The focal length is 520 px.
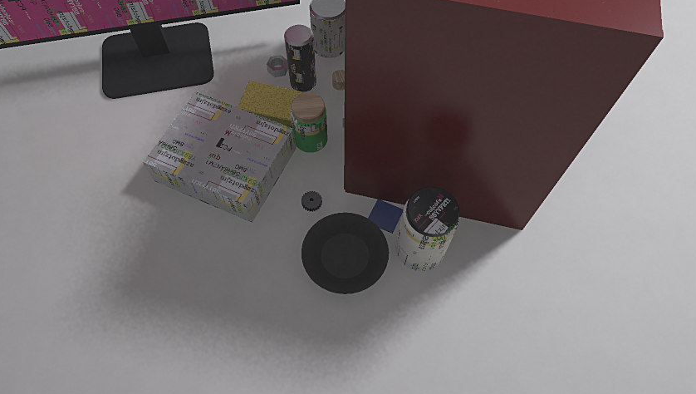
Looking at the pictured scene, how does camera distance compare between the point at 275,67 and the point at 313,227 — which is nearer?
the point at 313,227

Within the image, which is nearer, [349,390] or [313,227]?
[349,390]

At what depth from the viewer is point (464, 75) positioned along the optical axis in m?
0.614

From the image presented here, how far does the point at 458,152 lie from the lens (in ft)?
2.464

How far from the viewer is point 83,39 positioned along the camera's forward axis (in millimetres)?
1105

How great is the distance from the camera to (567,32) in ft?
1.732

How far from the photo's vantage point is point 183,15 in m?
0.990

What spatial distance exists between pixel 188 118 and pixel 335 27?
33.3cm

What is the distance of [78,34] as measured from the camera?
975 mm

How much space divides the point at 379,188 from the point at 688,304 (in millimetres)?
536

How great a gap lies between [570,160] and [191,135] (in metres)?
0.615

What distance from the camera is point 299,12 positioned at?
1149 mm

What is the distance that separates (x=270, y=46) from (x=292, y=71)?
14.6cm

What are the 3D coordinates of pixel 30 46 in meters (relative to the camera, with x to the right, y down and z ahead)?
(-0.669, -0.316, 1.094)

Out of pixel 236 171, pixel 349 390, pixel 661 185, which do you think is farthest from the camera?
pixel 661 185

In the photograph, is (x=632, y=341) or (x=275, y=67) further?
(x=275, y=67)

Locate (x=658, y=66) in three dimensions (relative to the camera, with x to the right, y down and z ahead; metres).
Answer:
(0.647, -0.273, 1.086)

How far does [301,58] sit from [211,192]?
299 mm

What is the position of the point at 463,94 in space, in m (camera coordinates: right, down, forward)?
(0.142, -0.127, 0.643)

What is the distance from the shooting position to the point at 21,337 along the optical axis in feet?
2.653

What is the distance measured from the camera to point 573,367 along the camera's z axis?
79.5cm

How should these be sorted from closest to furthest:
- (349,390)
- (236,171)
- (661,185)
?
(349,390)
(236,171)
(661,185)

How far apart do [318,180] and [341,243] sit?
133 millimetres
